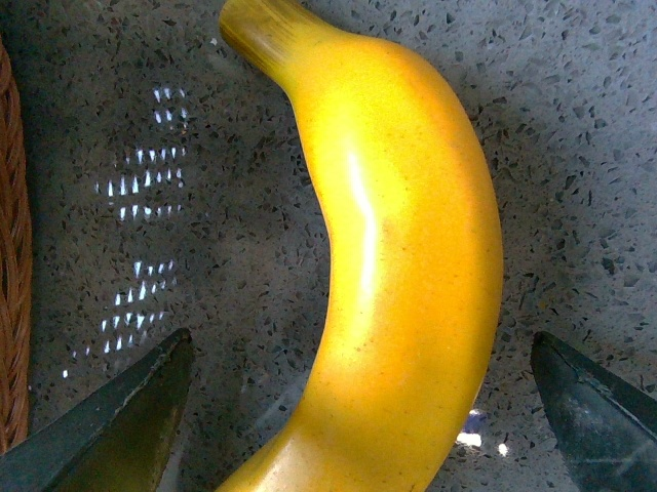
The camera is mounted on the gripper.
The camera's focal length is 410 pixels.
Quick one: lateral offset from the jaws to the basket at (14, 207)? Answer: 4.0 inches left
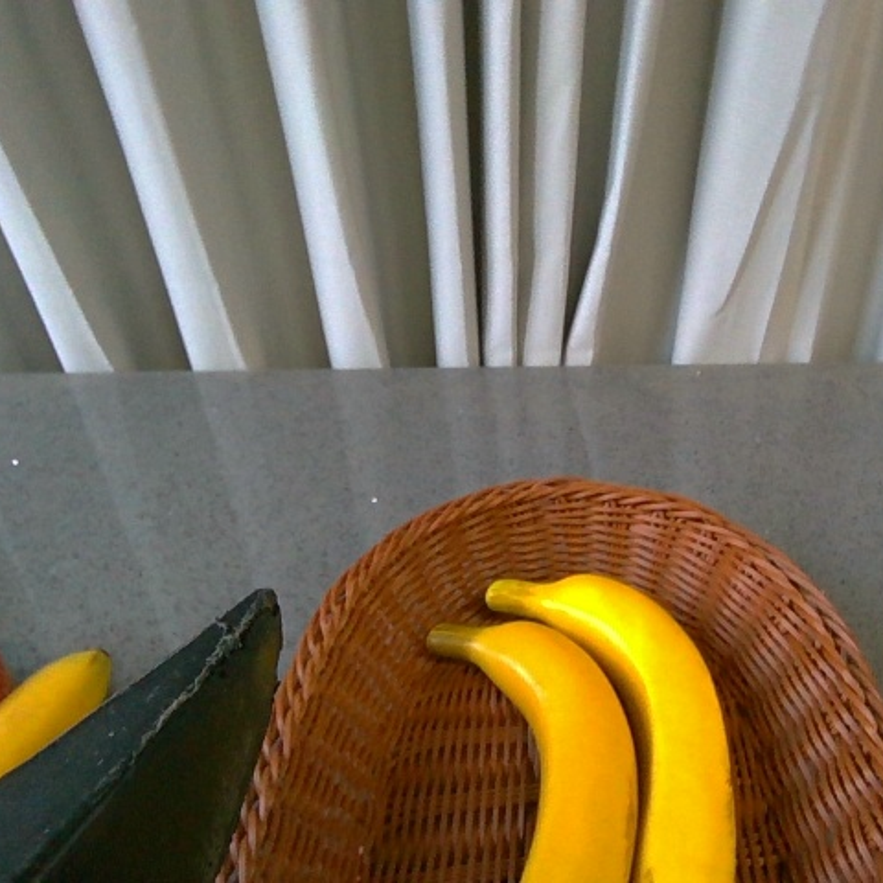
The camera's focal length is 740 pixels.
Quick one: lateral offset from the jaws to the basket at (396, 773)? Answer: 2.5 inches left
